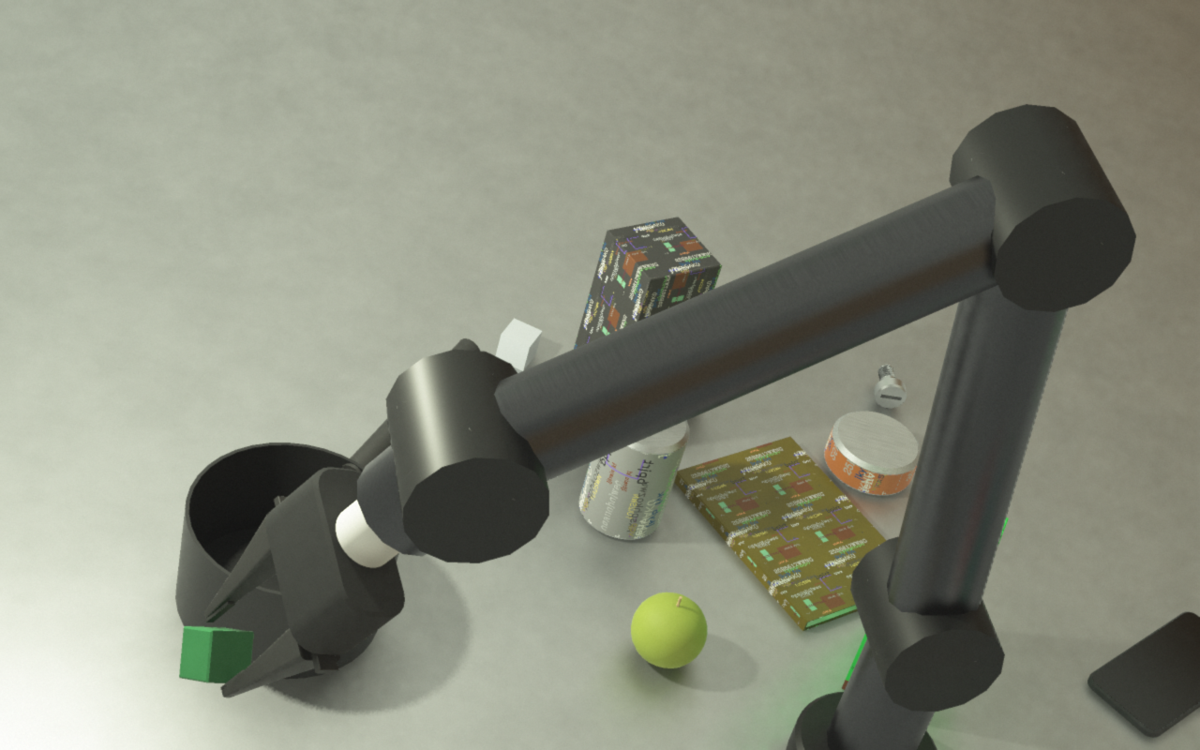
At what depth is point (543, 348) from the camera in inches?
84.58

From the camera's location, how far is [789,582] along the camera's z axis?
1.963 metres

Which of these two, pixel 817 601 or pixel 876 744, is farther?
pixel 817 601

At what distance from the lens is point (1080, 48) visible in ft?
9.300

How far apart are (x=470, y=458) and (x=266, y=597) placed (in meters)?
0.404

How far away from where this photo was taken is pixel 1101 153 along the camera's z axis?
104.41 inches

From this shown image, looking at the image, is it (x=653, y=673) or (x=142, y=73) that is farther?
(x=142, y=73)

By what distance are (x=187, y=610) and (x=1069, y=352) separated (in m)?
1.001

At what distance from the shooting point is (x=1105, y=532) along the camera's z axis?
2.129 m

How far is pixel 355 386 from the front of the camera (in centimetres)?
204.7

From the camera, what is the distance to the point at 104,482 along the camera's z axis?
188.6cm

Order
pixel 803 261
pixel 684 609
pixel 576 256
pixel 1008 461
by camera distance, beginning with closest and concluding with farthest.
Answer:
1. pixel 803 261
2. pixel 1008 461
3. pixel 684 609
4. pixel 576 256

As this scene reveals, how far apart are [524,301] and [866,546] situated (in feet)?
1.376

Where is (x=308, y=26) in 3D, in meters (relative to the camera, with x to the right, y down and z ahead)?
(-0.317, -0.379, 2.478)

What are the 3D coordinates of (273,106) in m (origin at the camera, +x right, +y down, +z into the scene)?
(-0.337, -0.277, 2.349)

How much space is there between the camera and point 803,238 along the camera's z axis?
238.3cm

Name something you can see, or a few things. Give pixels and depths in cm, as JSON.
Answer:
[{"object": "cube", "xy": [215, 653], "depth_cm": 158.1}, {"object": "can", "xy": [634, 485], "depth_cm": 192.7}]

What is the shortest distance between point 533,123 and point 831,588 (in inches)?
27.68
